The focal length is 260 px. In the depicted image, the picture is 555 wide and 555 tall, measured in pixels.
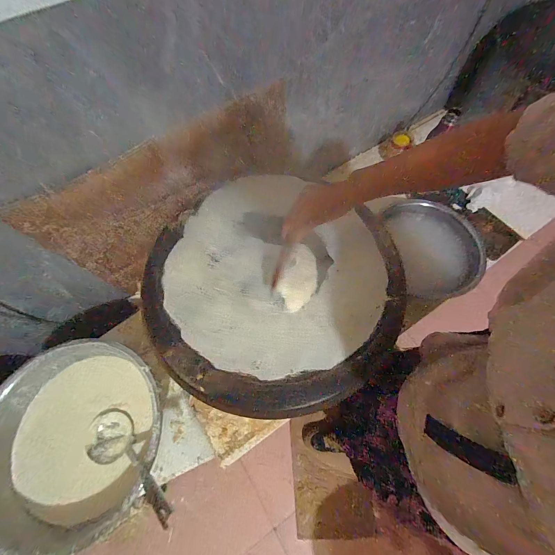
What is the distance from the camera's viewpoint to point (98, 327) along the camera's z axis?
80.2 cm

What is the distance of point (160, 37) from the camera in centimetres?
41.6

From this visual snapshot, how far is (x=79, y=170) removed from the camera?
502 millimetres

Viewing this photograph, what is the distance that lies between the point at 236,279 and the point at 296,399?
244mm

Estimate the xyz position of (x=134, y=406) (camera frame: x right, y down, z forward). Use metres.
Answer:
(-0.347, 0.313, 0.622)

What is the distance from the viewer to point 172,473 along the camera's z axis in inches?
23.75

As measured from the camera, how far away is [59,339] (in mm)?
735

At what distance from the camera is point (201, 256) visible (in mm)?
537

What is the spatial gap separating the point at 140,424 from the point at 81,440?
0.432 feet

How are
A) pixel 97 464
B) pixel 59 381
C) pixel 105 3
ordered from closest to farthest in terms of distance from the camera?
pixel 105 3 → pixel 97 464 → pixel 59 381

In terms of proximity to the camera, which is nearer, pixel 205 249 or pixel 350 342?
pixel 350 342

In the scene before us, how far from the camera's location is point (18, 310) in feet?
2.179

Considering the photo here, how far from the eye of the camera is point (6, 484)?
53.7 centimetres

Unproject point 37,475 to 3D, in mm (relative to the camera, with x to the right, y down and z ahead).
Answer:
(-521, 431, 557)

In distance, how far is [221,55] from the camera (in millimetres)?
478

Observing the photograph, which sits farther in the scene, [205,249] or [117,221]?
[117,221]

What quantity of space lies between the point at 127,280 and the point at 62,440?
1.418ft

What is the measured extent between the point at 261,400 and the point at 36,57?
60.5 centimetres

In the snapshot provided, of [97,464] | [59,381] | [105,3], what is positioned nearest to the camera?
[105,3]

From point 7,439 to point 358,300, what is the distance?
831mm

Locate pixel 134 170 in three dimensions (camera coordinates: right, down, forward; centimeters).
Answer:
(-30.6, -22.9, 54.9)

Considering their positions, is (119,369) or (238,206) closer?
(238,206)

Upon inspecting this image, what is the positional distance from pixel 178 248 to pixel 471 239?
831 millimetres
